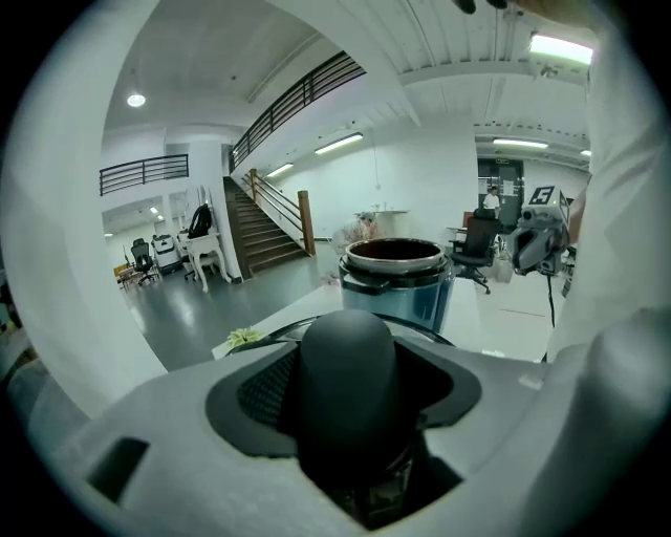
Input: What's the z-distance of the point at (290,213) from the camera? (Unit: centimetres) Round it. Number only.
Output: 348
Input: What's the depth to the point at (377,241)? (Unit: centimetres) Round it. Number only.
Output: 43
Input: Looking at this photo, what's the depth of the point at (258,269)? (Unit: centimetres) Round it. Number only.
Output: 246
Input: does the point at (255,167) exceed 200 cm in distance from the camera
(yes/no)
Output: yes
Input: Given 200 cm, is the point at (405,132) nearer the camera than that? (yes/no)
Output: no
